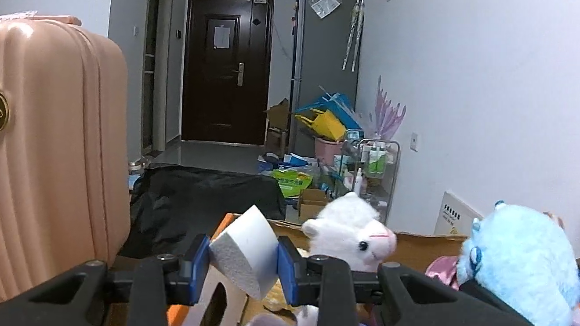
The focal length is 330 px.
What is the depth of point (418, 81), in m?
1.48
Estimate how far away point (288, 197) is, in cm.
227.6
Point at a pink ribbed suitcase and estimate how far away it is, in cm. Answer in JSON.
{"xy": [4, 155], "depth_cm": 17.0}
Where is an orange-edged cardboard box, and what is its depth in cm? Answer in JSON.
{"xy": [422, 240], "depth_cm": 28.5}
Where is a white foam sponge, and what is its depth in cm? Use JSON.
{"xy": [246, 251], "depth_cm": 13.1}
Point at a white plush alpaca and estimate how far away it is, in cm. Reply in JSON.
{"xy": [356, 234], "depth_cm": 20.8}
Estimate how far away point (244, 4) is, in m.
4.14
